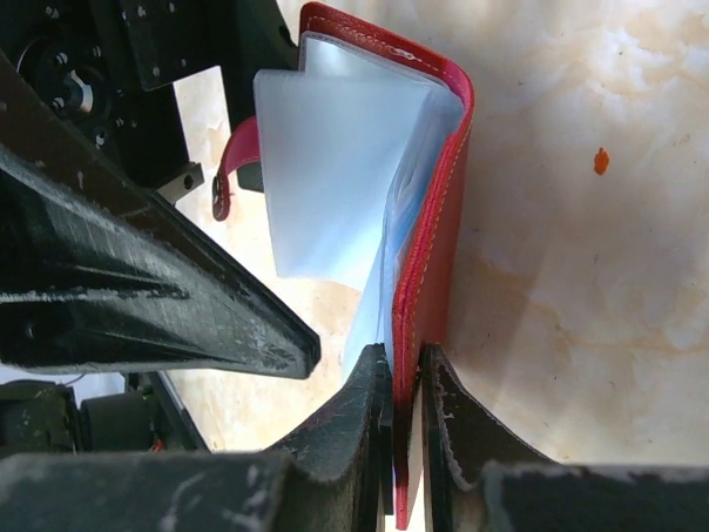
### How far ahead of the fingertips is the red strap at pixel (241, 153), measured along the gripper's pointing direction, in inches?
The red strap at pixel (241, 153) is 3.5 in ahead.

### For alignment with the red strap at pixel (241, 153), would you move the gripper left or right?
From what I can see, left.

